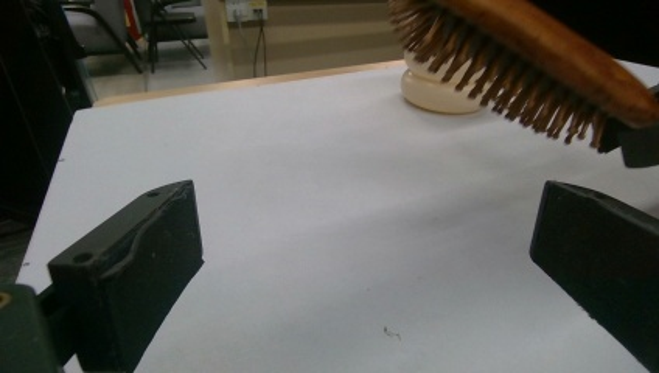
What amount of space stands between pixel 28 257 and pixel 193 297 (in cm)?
10.4

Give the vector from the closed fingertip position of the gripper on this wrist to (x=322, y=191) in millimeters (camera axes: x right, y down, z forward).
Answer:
(-15, 2, 128)

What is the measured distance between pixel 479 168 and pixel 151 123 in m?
0.307

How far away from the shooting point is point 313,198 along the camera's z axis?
23.3 cm

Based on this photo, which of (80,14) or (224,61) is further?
(80,14)

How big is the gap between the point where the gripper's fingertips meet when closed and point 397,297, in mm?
79

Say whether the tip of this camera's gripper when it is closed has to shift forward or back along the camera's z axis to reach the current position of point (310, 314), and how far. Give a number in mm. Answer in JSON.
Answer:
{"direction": "forward", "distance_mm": 45}

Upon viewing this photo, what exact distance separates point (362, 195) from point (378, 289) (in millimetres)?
82

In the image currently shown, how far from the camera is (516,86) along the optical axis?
0.143 metres

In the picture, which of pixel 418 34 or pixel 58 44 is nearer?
pixel 418 34

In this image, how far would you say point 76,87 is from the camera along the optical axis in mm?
1236

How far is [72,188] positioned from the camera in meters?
0.240

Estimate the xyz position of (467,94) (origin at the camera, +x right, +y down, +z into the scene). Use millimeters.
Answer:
(142, -96, 347)

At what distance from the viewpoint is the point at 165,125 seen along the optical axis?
0.331 meters

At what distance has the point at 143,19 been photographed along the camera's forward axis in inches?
122.50

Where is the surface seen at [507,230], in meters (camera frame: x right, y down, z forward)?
(0.110, 0.027, 0.208)

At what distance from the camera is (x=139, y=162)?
0.270 m

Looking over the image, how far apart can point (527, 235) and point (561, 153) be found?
0.137 m

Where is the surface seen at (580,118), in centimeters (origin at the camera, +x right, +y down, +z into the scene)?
(11.0, -3.0, 14.7)

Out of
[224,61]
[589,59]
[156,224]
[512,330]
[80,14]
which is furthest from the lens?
[80,14]

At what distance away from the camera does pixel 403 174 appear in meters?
0.261

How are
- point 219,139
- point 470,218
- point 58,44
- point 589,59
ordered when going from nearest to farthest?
point 589,59 → point 470,218 → point 219,139 → point 58,44

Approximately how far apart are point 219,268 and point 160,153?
0.152 metres

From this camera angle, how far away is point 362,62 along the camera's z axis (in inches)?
67.94

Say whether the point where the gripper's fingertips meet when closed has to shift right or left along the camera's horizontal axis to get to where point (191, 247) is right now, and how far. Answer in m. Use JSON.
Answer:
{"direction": "left", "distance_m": 0.045}

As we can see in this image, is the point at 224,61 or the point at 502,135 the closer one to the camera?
the point at 502,135

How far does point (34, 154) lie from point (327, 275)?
4.511ft
